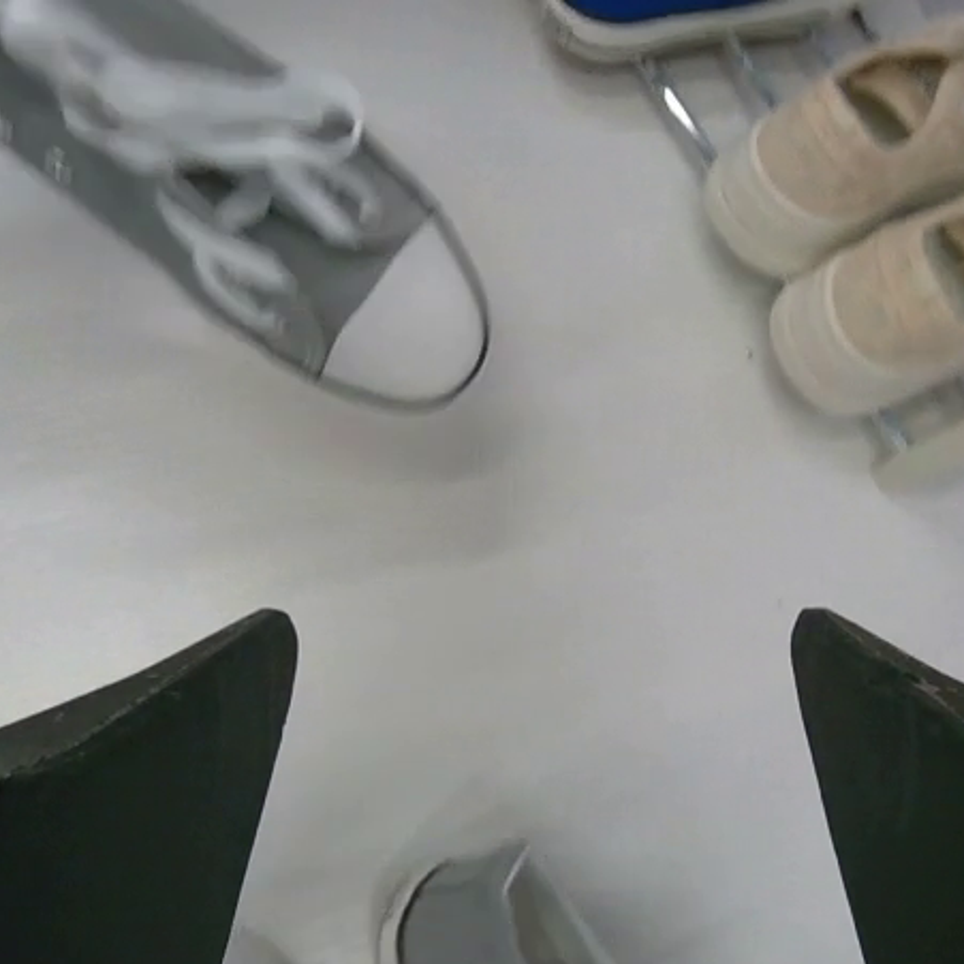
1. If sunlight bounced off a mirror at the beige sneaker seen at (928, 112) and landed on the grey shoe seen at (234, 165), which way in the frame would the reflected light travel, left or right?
left
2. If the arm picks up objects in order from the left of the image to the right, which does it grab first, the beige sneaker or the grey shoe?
the grey shoe
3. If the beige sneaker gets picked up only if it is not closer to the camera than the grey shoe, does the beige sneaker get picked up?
yes
